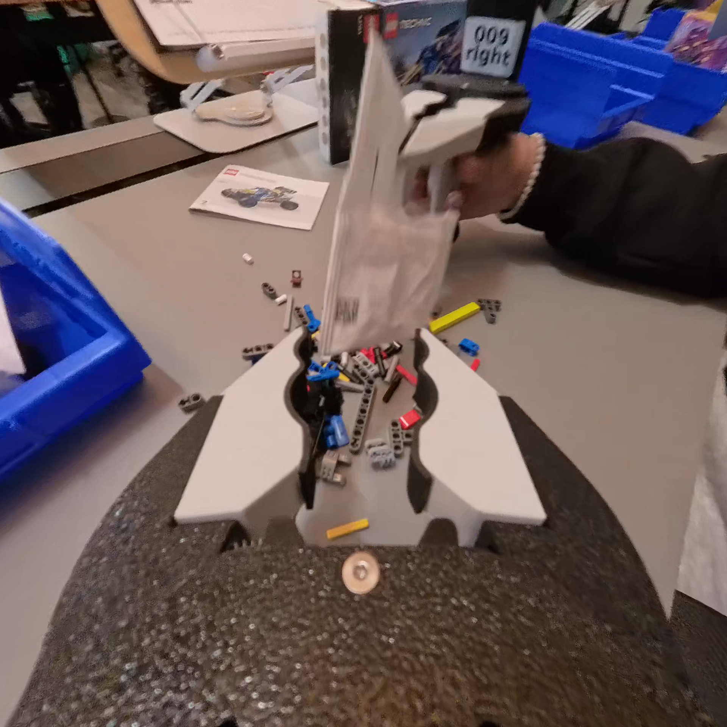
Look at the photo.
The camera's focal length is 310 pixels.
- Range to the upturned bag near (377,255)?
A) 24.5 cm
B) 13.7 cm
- B) 13.7 cm
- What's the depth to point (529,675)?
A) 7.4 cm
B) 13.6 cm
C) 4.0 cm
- C) 4.0 cm
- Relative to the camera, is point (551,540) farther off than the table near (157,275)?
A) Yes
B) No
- B) No
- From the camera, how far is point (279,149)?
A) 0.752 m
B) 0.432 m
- B) 0.432 m
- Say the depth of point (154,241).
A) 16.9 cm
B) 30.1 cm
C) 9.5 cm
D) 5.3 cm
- B) 30.1 cm
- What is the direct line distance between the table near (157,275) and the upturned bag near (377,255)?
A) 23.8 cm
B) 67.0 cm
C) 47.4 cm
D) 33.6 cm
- A) 23.8 cm
